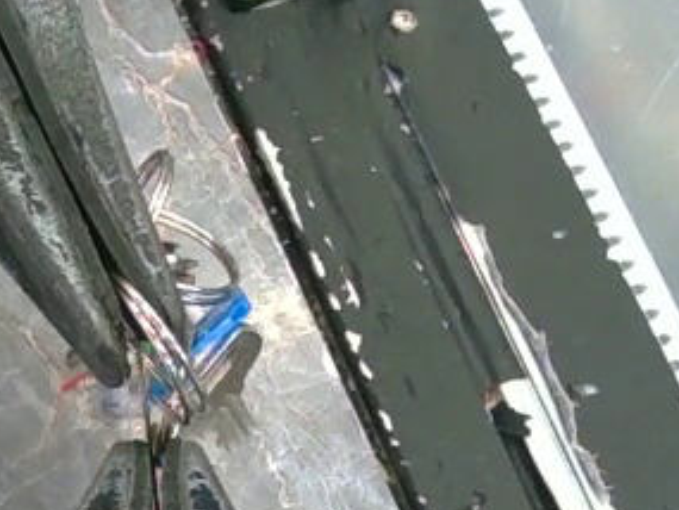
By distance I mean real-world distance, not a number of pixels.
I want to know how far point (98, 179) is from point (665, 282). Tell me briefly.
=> 355 millimeters
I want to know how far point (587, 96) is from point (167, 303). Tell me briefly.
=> 360 millimeters
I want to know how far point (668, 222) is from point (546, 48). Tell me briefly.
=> 88 millimeters
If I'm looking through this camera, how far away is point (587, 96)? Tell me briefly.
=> Somewhere near 455 millimeters.
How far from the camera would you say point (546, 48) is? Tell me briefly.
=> About 459 millimeters.
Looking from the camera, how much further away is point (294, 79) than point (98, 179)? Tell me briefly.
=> My estimate is 320 millimeters.
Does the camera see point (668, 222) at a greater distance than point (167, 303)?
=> Yes.
